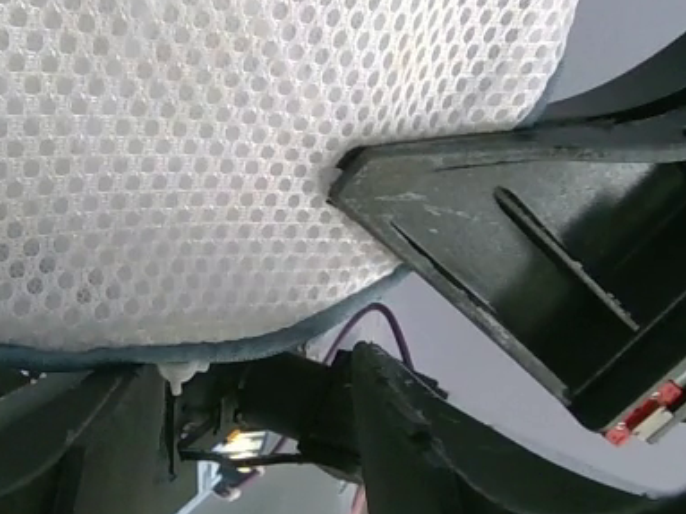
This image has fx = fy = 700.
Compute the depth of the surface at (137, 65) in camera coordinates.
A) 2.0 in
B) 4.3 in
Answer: B) 4.3 in
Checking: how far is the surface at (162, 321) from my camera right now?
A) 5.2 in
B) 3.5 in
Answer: A) 5.2 in
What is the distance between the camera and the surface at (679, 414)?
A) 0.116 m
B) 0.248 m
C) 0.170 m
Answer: C) 0.170 m
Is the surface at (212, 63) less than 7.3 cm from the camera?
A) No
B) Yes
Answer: A) No
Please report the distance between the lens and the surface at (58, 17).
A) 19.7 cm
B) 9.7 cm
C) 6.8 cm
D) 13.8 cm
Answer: B) 9.7 cm
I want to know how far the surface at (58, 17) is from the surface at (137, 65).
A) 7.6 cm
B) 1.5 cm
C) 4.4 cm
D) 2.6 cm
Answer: B) 1.5 cm
